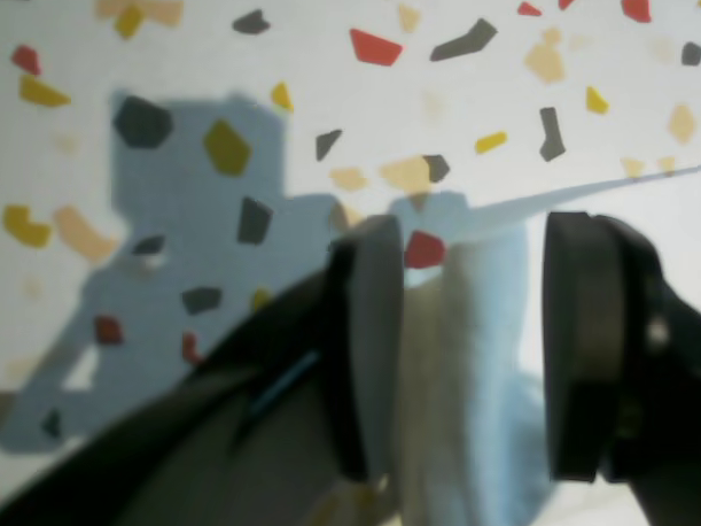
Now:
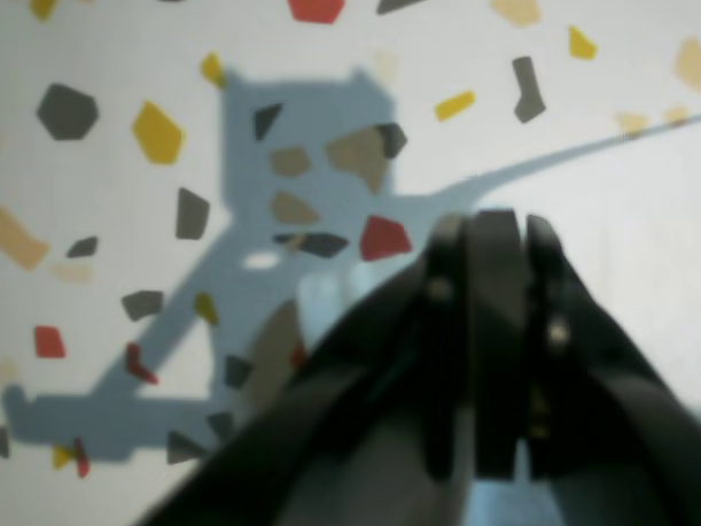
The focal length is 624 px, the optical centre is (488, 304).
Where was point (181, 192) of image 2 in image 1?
[246, 201]
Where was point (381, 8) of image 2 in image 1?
[433, 57]
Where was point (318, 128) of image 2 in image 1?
[373, 152]
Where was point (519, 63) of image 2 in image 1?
[545, 112]
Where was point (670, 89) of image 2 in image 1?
[664, 142]
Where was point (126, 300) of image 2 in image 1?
[186, 295]
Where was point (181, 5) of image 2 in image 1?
[257, 38]
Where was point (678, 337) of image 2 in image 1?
hidden
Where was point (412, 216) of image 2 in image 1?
[450, 233]
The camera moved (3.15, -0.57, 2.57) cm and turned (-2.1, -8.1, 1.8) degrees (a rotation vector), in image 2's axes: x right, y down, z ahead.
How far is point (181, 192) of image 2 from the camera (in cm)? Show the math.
Same point in image 1: (246, 201)
Lens distortion: small
Corrected for the turn = (246, 201) rotated by (2.1, 8.1, -1.8) degrees = (338, 188)
Shift in x = 338 − 181 = 157 px
Pixels from centre = 338 − 488 = -150 px
Depth = (focal length × move right − pixels from centre × move ahead) ÷ shift = (624 × 3.15 − (-150) × 2.57) ÷ 157 = (1965.6 − (-385.5)) ÷ 157 = 2351.1 ÷ 157 = 15.0 cm
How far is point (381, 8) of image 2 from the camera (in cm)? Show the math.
Same point in image 1: (433, 57)
Lens distortion: small
Corrected for the turn = (433, 57) rotated by (2.1, 8.1, -1.8) degrees = (513, 31)
Shift in x = 513 − 381 = 132 px
Pixels from centre = 513 − 488 = 25 px
Depth = (focal length × move right − pixels from centre × move ahead) ÷ shift = (624 × 3.15 − 25 × 2.57) ÷ 132 = (1965.6 − 64.25) ÷ 132 = 1901.35 ÷ 132 = 14.4 cm
